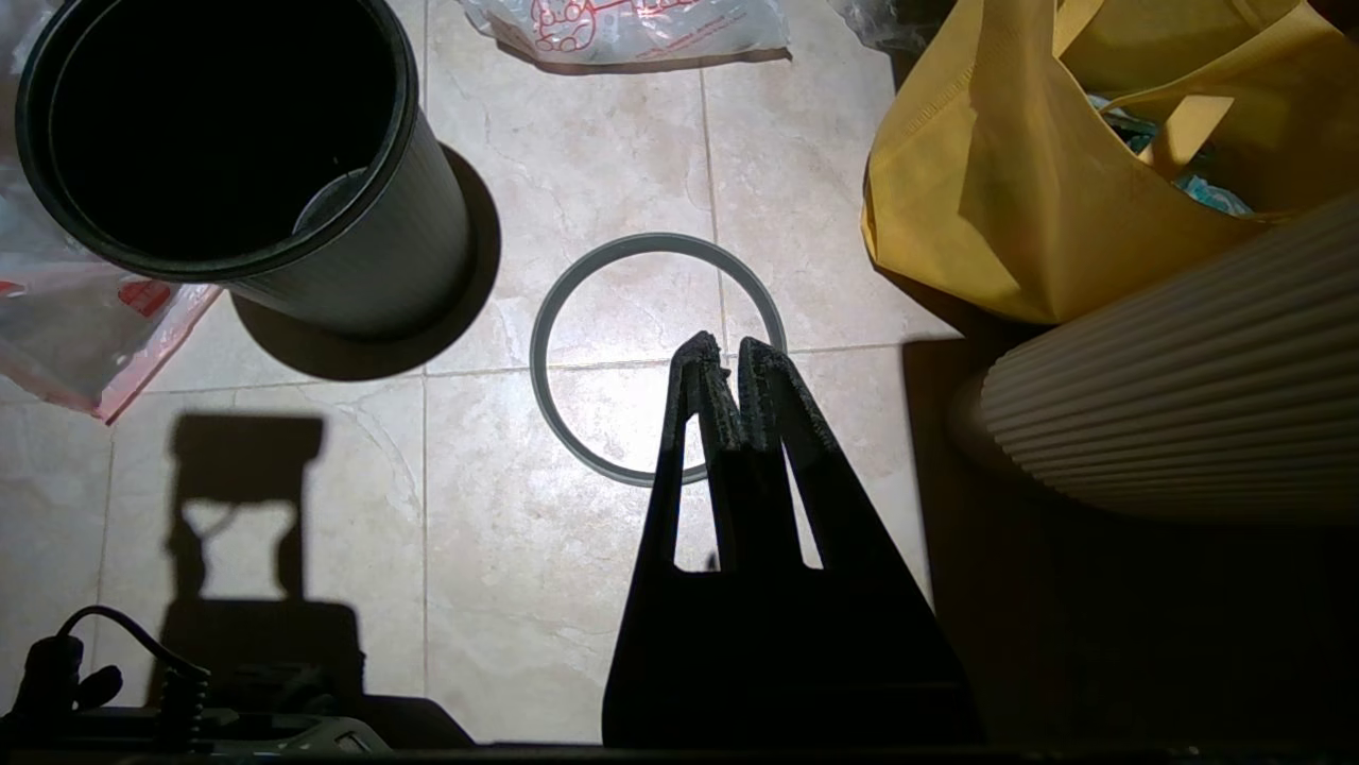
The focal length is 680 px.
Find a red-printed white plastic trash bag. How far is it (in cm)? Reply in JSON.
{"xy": [564, 30], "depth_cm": 68.9}
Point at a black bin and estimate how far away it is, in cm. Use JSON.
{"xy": [234, 152], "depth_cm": 60.4}
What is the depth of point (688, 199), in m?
0.721
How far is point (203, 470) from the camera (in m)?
0.661
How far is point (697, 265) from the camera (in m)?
0.708
